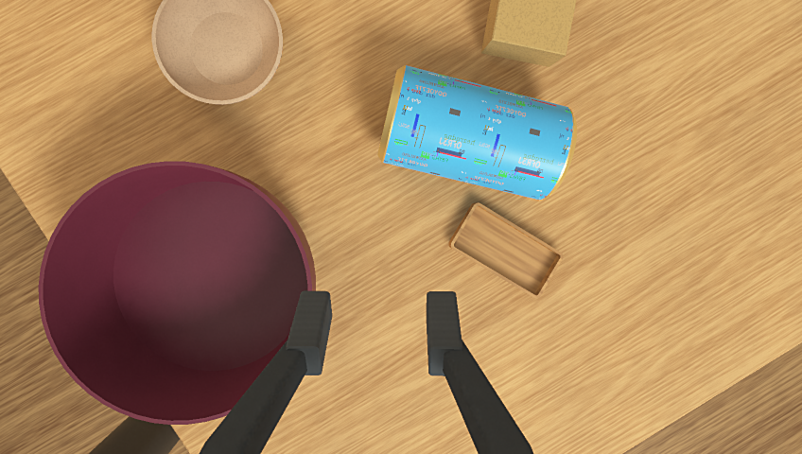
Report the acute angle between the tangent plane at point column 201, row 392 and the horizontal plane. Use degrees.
84

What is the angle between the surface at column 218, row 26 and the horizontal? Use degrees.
0

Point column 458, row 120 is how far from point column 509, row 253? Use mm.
122

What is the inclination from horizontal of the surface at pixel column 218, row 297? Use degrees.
0

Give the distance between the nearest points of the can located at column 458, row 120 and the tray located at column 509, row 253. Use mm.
16

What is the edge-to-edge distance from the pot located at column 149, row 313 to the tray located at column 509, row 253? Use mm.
101

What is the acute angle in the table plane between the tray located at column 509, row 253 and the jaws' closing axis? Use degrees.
31

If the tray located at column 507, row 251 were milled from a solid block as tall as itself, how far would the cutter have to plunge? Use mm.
8

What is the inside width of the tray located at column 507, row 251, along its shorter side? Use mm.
35

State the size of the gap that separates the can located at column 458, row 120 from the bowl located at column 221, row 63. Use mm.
79

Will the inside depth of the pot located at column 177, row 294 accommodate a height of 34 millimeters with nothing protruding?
yes

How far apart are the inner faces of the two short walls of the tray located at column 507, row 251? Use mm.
75

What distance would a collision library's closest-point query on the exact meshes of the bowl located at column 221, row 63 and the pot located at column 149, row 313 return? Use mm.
45

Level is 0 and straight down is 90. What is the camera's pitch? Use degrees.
85

